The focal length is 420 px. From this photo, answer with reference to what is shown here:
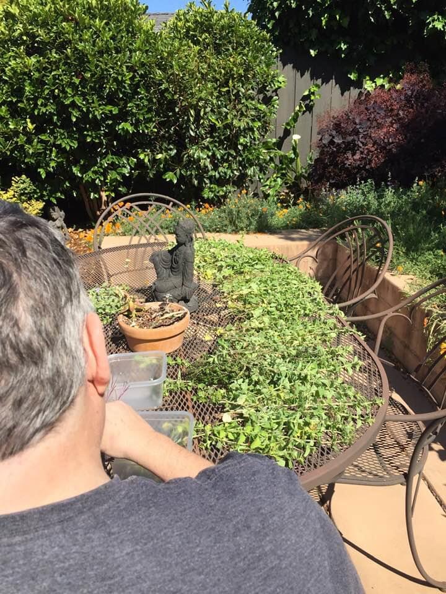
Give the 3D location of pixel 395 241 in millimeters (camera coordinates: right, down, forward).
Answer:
(1732, -563, 4242)

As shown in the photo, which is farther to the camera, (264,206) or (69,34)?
(264,206)

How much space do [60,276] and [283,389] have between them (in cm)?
98

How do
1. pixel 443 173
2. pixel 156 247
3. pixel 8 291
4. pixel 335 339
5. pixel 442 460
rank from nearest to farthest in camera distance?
pixel 8 291 → pixel 335 339 → pixel 442 460 → pixel 156 247 → pixel 443 173

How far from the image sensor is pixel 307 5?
21.3 ft

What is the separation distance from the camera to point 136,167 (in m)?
6.46

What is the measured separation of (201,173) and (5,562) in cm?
629

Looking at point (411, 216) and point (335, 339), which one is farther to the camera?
point (411, 216)

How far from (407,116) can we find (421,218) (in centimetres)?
254

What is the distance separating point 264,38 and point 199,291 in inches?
202

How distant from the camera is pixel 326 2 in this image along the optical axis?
6414mm

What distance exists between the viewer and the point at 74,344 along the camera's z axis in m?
0.67

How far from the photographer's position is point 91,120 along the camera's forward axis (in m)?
5.62

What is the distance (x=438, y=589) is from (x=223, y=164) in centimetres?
573

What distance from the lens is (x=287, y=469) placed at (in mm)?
772

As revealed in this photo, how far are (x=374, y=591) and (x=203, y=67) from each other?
5906 mm

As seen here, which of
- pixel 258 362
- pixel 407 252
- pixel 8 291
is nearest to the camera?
pixel 8 291

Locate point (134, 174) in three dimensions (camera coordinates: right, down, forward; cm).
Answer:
(-130, -181, 624)

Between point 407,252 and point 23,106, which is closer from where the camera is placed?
point 407,252

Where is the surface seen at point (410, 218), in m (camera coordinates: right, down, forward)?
(2.07, -0.86, 4.66)

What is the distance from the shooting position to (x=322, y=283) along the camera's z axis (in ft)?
16.0

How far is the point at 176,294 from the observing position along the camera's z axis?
2.29 metres

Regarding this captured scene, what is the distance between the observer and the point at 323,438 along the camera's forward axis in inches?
53.2
